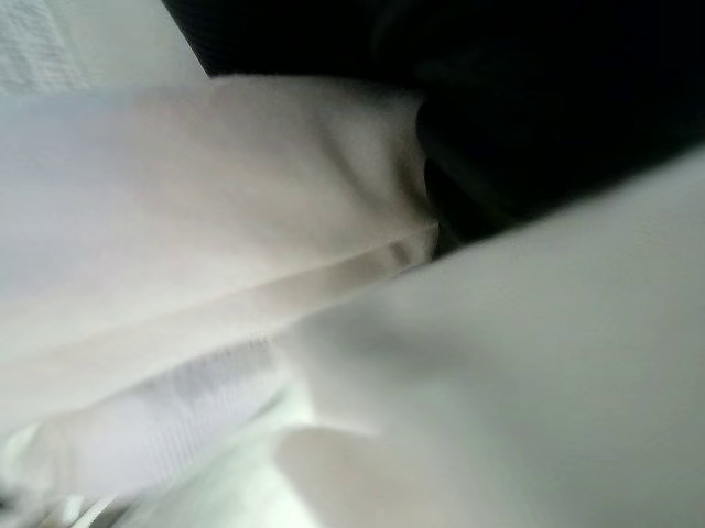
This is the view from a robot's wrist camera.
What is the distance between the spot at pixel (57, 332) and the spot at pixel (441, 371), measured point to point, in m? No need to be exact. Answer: Around 0.09 m, point to point.
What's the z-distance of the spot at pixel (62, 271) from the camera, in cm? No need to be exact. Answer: The spot at pixel (62, 271) sits about 7 cm away.
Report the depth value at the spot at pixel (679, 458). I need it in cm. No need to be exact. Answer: Looks like 6 cm.
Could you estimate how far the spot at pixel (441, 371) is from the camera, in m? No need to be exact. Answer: 0.09 m, roughly.
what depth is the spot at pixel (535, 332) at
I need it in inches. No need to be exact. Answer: Its depth is about 3 in.
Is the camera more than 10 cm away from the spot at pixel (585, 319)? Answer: no
